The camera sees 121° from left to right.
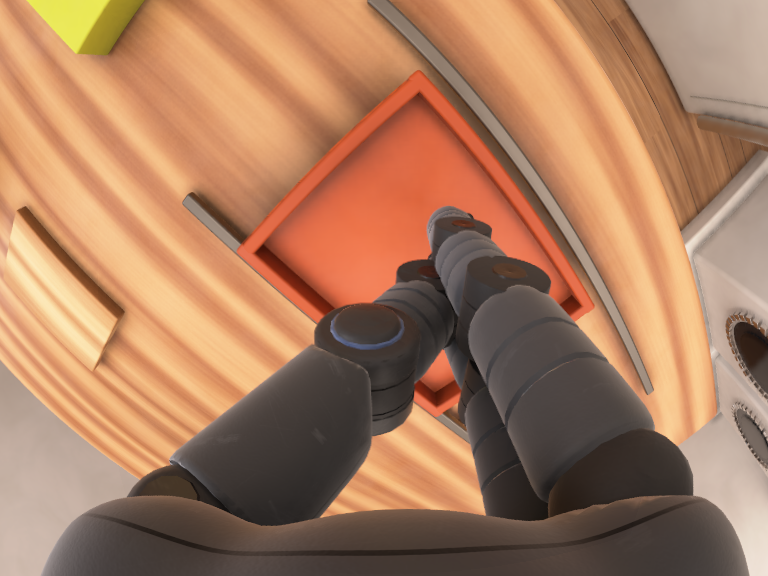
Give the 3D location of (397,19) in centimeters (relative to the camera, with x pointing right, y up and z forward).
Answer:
(0.7, 14.7, 16.2)

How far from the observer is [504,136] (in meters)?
0.193

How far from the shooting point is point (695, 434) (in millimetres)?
1616

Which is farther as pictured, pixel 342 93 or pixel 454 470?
pixel 454 470

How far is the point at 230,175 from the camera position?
0.705 feet

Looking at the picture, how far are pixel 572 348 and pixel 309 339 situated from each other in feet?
0.770

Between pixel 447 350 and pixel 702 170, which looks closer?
pixel 447 350

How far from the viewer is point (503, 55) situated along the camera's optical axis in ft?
0.591

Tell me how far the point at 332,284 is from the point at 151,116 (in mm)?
172

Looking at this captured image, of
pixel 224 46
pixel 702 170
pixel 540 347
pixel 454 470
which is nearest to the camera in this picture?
pixel 540 347

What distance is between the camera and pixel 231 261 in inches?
9.59

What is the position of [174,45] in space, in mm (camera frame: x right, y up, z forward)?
(-135, 156, 171)

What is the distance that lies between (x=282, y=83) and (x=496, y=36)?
0.432 ft

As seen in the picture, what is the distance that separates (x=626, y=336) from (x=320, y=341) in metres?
0.286

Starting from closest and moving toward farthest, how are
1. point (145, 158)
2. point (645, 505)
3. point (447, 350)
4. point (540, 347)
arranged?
point (645, 505) < point (540, 347) < point (447, 350) < point (145, 158)

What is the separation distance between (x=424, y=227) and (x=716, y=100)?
48.42 inches

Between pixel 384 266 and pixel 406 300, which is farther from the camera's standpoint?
pixel 384 266

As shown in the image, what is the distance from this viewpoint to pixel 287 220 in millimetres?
202

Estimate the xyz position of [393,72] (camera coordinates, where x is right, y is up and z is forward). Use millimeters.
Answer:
(6, 126, 187)

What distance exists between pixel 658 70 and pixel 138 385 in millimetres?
1536

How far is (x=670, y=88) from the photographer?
33.51 inches

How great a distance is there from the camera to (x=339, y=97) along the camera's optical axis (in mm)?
194

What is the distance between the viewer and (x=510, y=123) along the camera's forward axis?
0.200 m
